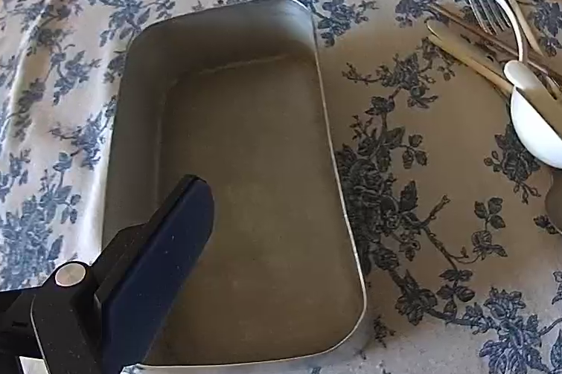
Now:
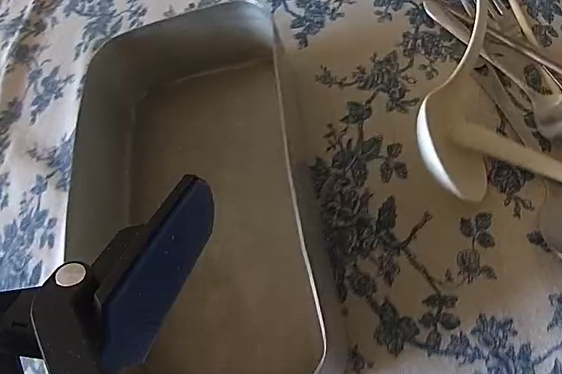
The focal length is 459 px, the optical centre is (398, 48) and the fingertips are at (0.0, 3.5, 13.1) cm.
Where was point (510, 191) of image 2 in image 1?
[519, 179]
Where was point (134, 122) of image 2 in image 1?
[164, 107]
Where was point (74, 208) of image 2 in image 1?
[113, 180]
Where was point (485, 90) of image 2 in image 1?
[497, 91]
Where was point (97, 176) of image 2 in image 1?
[131, 154]
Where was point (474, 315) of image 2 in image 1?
[487, 289]
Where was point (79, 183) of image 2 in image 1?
[116, 158]
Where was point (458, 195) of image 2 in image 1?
[473, 181]
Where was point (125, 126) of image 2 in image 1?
[156, 110]
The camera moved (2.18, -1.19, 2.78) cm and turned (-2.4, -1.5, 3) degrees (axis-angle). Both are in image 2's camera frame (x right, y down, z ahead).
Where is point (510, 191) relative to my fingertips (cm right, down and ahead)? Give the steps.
In image 1: (519, 179)
Lens distortion: small
With the camera's turn undone = (519, 179) rotated by (2.4, 1.5, -3) degrees = (537, 153)
Shift in y = 153 − 191 = -38 px
Pixels from centre = 153 − 48 = 105 px
Depth = (focal length × move down − pixels from centre × move ahead) / shift = (459 × (-1.19) − 105 × 2.78) / (-38) = (-546.21 − 291.9) / (-38) = -838.11 / (-38) = 22.1 cm
Right of the camera ≈ 5.7 cm
Down from the camera ≈ 7.3 cm
Offset = (right, down, depth) − fingertips = (5.7, 7.3, 22.1) − (0.0, 3.5, 13.1) = (5.7, 3.8, 9.0) cm
Between the fingers? no
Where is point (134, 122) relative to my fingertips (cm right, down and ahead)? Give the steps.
In image 1: (164, 107)
Lens distortion: too large to triangulate
Depth ≈ 26.1 cm
Right of the camera ≈ -17.2 cm
Down from the camera ≈ 4.9 cm
Offset = (right, down, depth) − fingertips = (-17.2, 4.9, 26.1) − (0.0, 3.5, 13.1) = (-17.2, 1.4, 13.0) cm
Between the fingers? no
